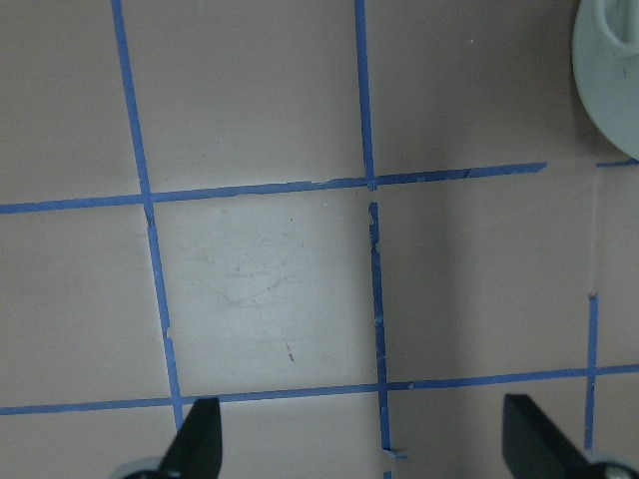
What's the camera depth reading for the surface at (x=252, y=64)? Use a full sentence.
The camera is separated from the surface at (x=252, y=64) by 46.3 centimetres.

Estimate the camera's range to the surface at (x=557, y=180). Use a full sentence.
The surface at (x=557, y=180) has a depth from the camera of 48.5 centimetres.

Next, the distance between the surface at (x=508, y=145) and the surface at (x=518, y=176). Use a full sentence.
The surface at (x=508, y=145) and the surface at (x=518, y=176) sit about 3.4 centimetres from each other.

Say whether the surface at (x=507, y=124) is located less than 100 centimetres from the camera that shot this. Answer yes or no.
Yes.

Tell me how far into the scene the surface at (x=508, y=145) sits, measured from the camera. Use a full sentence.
The estimated depth of the surface at (x=508, y=145) from the camera is 47.8 centimetres.

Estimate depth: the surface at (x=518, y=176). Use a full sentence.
From the lens, the surface at (x=518, y=176) is about 48.5 centimetres away.

